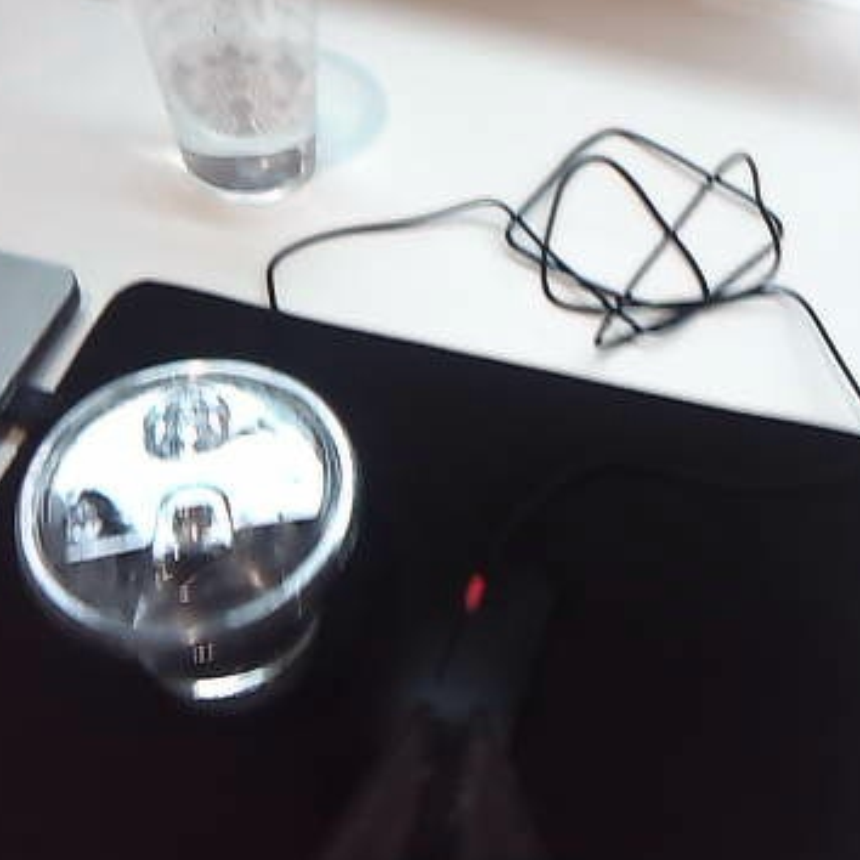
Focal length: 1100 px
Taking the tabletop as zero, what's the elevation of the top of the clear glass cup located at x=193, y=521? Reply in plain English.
Its top is 112 mm up.
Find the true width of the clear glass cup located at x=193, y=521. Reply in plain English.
95 mm
